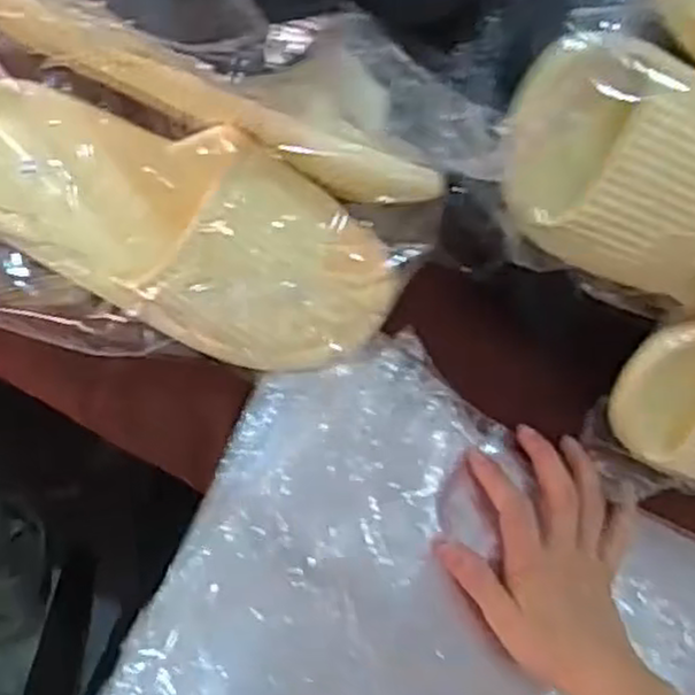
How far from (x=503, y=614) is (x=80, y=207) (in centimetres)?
35.5

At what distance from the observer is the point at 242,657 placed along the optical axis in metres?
0.463

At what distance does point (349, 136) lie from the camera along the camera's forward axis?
474 mm

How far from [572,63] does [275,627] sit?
33.0 cm

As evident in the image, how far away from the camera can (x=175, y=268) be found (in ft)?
1.482

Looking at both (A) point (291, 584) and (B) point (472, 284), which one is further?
(B) point (472, 284)

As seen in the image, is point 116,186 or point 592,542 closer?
point 116,186

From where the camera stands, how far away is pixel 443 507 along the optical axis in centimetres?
55.4

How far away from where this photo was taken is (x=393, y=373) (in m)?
0.522

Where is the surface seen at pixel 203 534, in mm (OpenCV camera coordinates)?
(-84, 111, 477)

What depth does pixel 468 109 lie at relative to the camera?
46.3cm

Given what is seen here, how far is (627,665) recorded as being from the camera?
507 mm

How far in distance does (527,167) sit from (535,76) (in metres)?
0.043

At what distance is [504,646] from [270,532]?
0.546 feet

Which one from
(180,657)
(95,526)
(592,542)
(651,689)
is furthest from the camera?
(95,526)

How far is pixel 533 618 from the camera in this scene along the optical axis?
0.527 metres

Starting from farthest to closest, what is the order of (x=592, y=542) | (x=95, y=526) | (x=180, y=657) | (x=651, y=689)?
1. (x=95, y=526)
2. (x=592, y=542)
3. (x=651, y=689)
4. (x=180, y=657)

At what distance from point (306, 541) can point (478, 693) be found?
0.150 meters

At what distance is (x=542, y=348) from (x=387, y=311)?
121 millimetres

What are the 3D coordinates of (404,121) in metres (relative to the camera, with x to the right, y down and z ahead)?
(0.024, -0.113, 0.468)

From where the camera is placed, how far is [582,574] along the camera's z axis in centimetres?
54.7

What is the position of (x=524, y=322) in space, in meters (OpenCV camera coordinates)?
(0.106, -0.012, 0.577)

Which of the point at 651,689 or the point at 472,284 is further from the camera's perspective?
the point at 472,284
